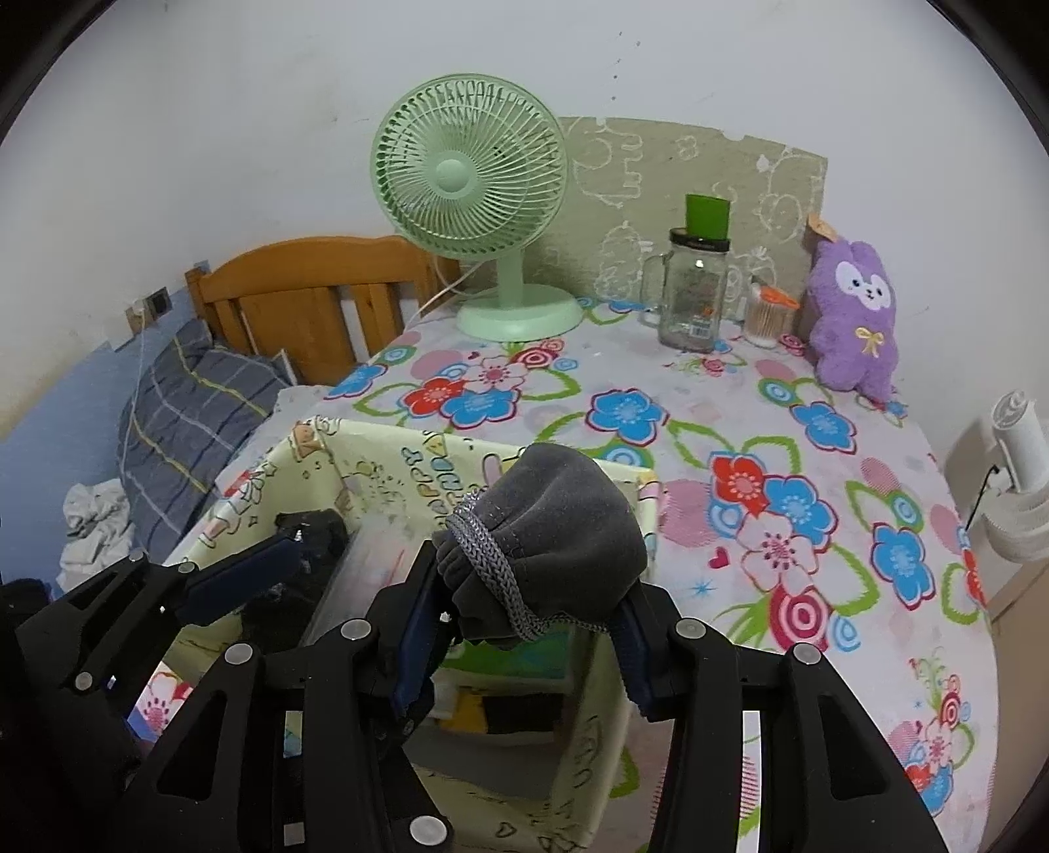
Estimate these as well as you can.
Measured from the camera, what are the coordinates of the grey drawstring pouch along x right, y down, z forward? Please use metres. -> (0.003, 0.025, 0.096)
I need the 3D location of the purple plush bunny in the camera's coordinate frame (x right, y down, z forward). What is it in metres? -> (0.401, -0.196, 0.340)
